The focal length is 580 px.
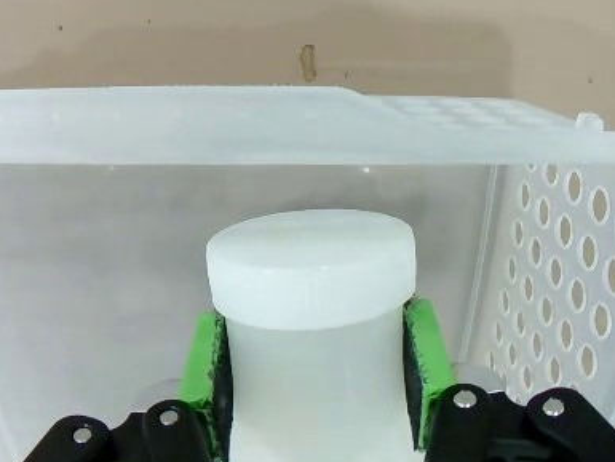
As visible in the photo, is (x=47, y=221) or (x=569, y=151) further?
(x=47, y=221)

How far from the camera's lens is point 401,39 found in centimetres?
15.1

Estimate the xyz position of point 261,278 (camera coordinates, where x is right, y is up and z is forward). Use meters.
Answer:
(-0.010, -0.011, 0.128)

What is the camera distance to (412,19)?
149 millimetres

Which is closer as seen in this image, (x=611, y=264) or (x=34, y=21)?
(x=611, y=264)

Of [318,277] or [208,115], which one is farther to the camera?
[318,277]

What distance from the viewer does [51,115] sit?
82 millimetres

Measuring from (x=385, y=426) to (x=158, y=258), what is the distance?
3.35 inches

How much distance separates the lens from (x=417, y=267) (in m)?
0.182

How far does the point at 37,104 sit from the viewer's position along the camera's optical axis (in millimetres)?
84

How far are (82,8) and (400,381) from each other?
5.13 inches

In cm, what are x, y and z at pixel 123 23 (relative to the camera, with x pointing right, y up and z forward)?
(-5.0, 5.6, 14.5)

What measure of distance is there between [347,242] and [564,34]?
0.091 m

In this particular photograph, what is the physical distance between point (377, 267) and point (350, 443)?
0.046 m

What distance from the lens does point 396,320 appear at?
138 mm

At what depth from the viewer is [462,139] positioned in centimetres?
8.6

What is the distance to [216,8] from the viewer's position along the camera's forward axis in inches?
5.71
